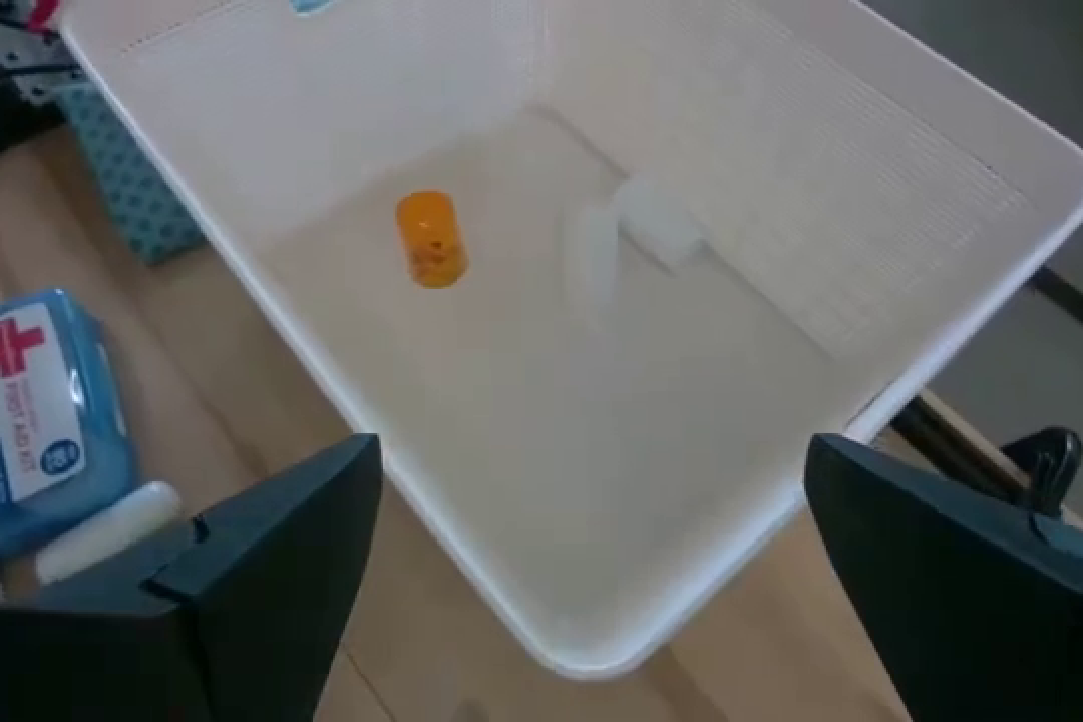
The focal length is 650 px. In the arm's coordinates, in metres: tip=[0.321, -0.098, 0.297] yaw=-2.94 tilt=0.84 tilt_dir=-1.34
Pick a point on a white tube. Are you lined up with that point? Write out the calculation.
White tube: pixel (137, 518)
Spot straight below the gripper: (587, 632)
Offset right in the image ≈ -0.271 m
Offset up in the image ≈ 0.059 m
Image right, in the arm's axes = (cos(yaw), sin(yaw)) = (cos(-2.94), sin(-2.94)) = (-0.980, -0.200)
Image up, in the arm's axes = (-sin(yaw), cos(yaw)) = (0.200, -0.980)
Move = offset right * image right + offset up * image up = -0.271 * (-0.980, -0.200) + 0.059 * (0.200, -0.980) = (0.277, -0.004) m
Target = tip + move = (0.321, -0.098) + (0.277, -0.004) = (0.598, -0.102) m
Length of the move = sqrt(0.277^2 + (-0.004)^2) = 0.277 m
Lined up (within 0.02 m)? 0.277 >= 0.02, so no
